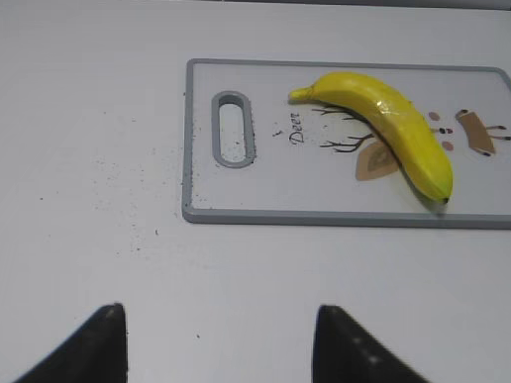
1. What is the projected distance from the fingertips to the board at (328, 202) along the approach direction? Reply in plain English.
300 mm from the fingertips.
2. Is the closest approach of the TCP's axis to the board at (328, 202) within 48 mm?
No
